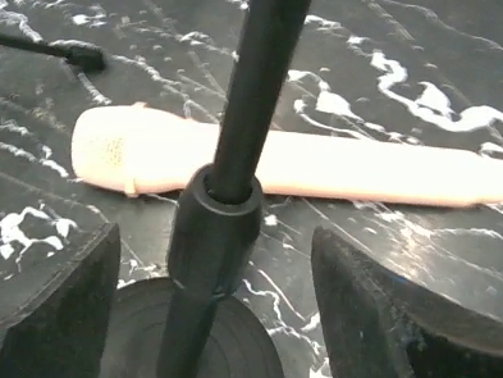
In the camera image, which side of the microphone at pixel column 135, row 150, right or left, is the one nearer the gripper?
Right.
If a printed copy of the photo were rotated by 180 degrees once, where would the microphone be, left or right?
Right.
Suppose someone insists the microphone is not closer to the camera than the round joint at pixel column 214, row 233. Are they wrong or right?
Right.
